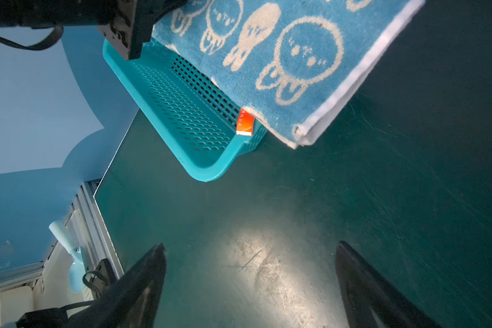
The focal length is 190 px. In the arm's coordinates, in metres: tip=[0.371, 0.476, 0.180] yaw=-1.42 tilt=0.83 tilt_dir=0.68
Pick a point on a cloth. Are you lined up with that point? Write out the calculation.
Cloth: at (288, 48)
Going straight down, the gripper lands at: (306, 220)
Gap right in the image ≈ 0.020 m, after correcting for the viewing angle (in raw pixels, the point is left of the landing spot)
Gap up in the image ≈ 0.131 m
Image right, in the arm's axes = (cos(yaw), sin(yaw)) = (cos(-1.42), sin(-1.42)) = (0.150, -0.989)
Image up, in the arm's axes = (-sin(yaw), cos(yaw)) = (0.989, 0.150)
Move = gap right × image right + gap up × image up = 0.020 × (0.150, -0.989) + 0.131 × (0.989, 0.150) = (0.133, 0.000) m
Goal = tip + move = (0.371, 0.476) + (0.133, 0.000) = (0.504, 0.476) m
Distance to move = √(0.133² + 0.000²) = 0.133 m
Lined up (within 0.02 m)? 0.133 ≥ 0.02, so no
